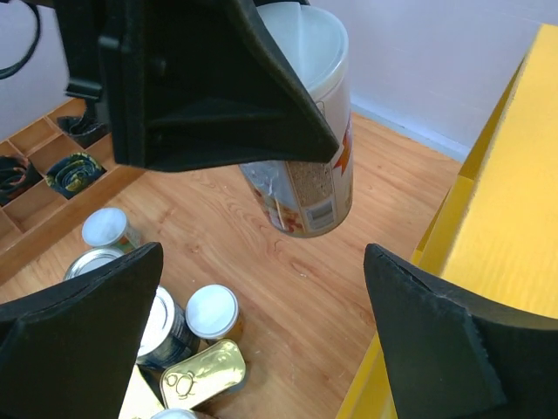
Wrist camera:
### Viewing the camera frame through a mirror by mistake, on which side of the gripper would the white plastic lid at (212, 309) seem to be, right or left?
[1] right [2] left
1

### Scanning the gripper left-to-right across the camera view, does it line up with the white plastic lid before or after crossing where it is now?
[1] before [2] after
1

